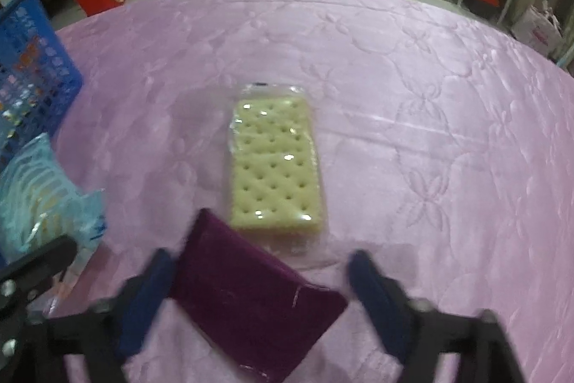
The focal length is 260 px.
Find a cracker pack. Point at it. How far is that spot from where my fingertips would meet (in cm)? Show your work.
Where the fingertips would meet: pixel (263, 254), depth ≈ 12.9 cm
Cracker pack: pixel (275, 169), depth ≈ 12.2 cm
Forward = object depth - fingertip depth = 12.2 - 12.9 = -0.7 cm
Right of the fingertips ≈ 0.5 cm
Down from the fingertips ≈ -4.3 cm
Total distance = √(forward² + right² + down²) = √((-0.7)² + 0.5² + (-4.3)²) = 4.4 cm
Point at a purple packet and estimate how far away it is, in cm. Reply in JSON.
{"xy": [256, 314], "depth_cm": 9.4}
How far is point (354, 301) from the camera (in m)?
0.105
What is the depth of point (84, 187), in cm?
15.3
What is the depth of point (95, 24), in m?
0.270
